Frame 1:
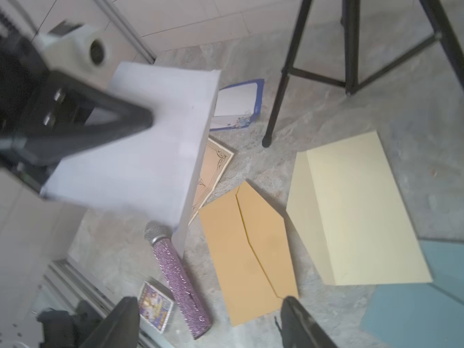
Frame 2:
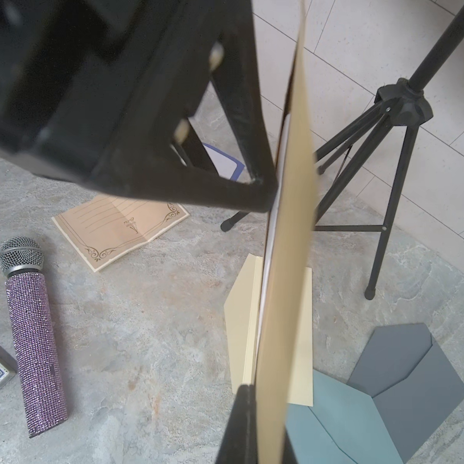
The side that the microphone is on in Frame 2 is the left.
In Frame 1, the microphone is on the left.
